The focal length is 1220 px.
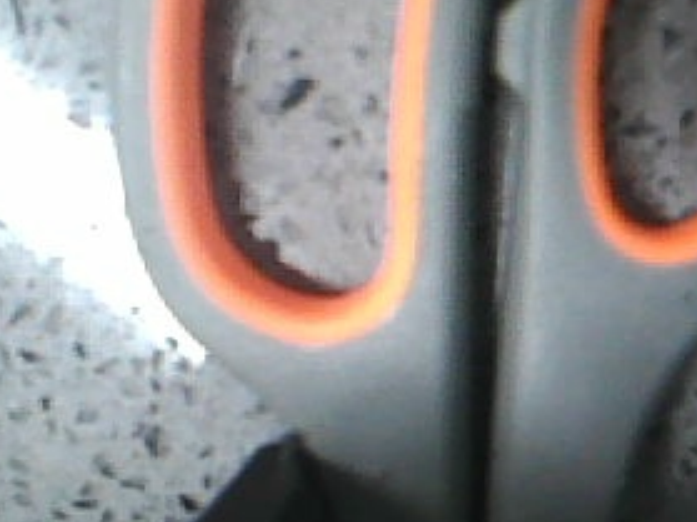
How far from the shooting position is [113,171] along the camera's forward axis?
12.6 centimetres

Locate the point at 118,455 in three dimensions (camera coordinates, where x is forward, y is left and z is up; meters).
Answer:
(0.130, 0.023, -0.019)

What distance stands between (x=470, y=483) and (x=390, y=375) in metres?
0.014

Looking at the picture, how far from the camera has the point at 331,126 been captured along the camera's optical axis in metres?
0.123

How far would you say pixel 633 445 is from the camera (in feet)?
0.380

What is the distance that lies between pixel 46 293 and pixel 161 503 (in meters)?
0.024

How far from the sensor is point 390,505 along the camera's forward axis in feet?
0.387

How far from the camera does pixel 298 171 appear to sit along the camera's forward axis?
12.3cm

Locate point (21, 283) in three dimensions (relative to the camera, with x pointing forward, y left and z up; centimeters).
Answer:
(12.8, 3.2, -0.2)

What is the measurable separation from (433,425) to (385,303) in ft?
0.041

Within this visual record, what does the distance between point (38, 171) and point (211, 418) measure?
30 mm

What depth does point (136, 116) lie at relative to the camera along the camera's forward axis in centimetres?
11.7

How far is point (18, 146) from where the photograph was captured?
0.126 metres

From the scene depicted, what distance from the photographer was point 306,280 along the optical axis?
0.406ft

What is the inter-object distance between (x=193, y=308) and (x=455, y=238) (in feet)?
0.083

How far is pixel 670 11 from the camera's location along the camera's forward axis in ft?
0.384

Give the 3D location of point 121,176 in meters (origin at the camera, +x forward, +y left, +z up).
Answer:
(0.118, 0.021, 0.008)
